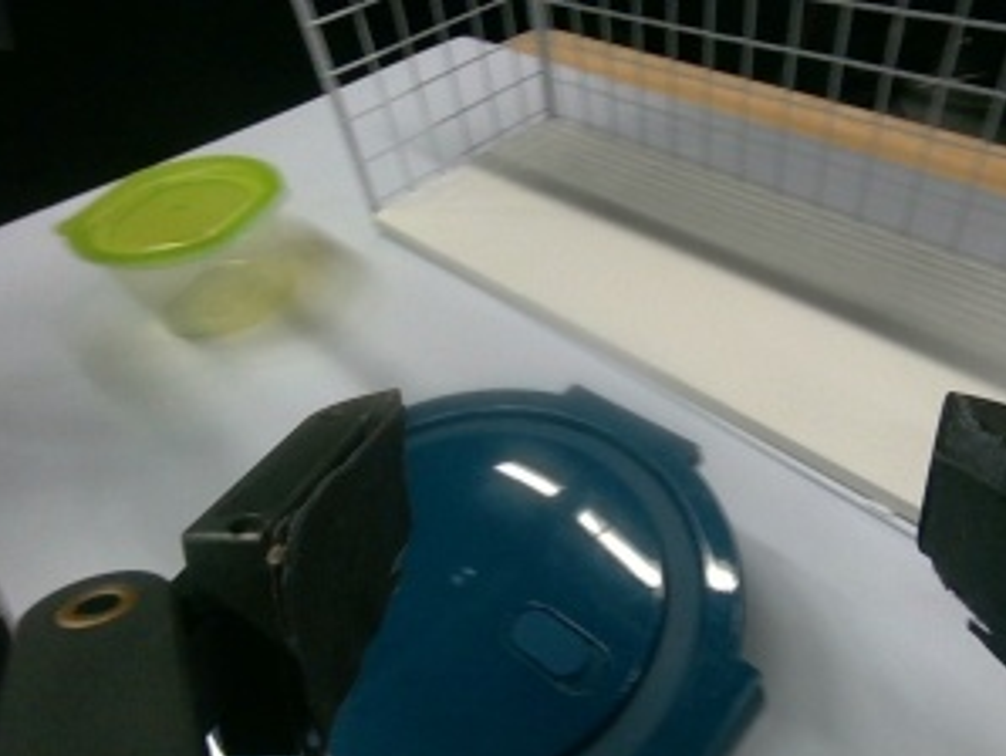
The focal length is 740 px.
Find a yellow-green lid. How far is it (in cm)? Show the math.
Pixel: (173, 210)
Opposite edges: (72, 245), (277, 177)
Apparent size = sqrt((277 - 72)**2 + (245 - 177)**2) = 216 px
Real size ~ 10.3 cm
Depth = focal length * real size / apparent size = 740 * 10.3 / 216 = 35.3 cm
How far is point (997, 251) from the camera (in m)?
0.38
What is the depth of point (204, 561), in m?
0.06
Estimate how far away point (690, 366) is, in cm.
32.7
